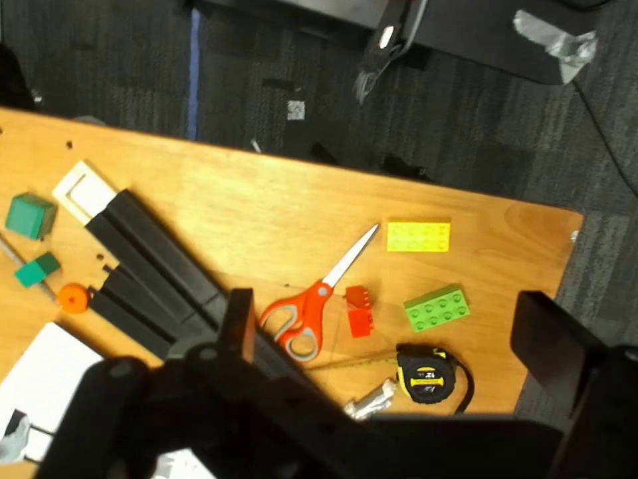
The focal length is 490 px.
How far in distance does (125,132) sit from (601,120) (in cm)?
129.9

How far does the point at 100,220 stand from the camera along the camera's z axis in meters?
0.513

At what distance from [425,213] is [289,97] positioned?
0.925m

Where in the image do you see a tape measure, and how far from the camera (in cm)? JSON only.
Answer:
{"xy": [427, 374], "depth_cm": 54.5}

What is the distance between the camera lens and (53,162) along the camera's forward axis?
20.92 inches

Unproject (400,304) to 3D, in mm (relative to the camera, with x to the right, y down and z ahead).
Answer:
(93, 74, 564)

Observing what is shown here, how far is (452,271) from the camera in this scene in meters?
0.550

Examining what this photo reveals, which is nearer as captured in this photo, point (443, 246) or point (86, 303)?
point (443, 246)

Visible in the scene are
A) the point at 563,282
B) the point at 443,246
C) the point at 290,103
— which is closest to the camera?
the point at 443,246

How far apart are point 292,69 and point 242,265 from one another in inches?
36.25

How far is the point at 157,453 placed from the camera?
111 millimetres

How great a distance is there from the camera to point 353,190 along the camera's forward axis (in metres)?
0.527

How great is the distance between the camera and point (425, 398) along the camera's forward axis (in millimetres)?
554

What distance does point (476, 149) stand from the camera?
54.64 inches

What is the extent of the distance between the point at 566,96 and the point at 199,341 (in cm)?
122.3

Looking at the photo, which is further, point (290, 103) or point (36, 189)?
point (290, 103)

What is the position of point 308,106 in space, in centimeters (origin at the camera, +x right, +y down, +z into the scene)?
(-3.0, -37.0, 136.3)

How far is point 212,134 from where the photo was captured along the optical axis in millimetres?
1395

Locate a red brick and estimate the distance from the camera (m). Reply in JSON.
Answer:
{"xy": [358, 311], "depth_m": 0.528}

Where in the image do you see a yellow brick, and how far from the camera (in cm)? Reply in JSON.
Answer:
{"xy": [418, 237], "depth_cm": 52.1}
